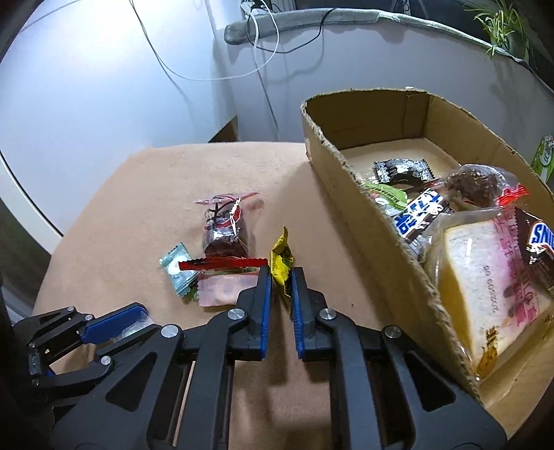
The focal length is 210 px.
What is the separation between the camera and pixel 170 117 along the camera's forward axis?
1.361ft

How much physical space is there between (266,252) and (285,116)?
58.2 centimetres

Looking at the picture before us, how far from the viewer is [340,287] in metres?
0.123

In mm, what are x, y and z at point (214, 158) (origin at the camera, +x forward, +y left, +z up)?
(240, 77, 72)

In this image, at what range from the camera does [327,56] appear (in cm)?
43.0

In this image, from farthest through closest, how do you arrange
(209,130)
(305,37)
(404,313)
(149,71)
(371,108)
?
(209,130)
(305,37)
(149,71)
(371,108)
(404,313)

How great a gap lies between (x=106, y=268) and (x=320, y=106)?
10.22 inches

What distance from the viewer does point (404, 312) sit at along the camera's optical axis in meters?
0.078

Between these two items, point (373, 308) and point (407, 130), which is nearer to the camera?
point (373, 308)

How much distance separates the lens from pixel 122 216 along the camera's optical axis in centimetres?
20.7

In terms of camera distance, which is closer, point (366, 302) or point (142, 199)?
point (366, 302)

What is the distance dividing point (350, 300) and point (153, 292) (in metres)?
0.142

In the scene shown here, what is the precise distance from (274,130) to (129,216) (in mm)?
575

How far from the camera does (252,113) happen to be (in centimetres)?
64.3

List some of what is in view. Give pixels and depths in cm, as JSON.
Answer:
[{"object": "cardboard box", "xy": [349, 180], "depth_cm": 9.7}]

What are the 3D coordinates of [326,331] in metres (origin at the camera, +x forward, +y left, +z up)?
(0.072, -0.018, -0.043)

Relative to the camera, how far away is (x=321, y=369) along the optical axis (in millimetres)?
94

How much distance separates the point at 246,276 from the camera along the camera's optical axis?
0.127 m
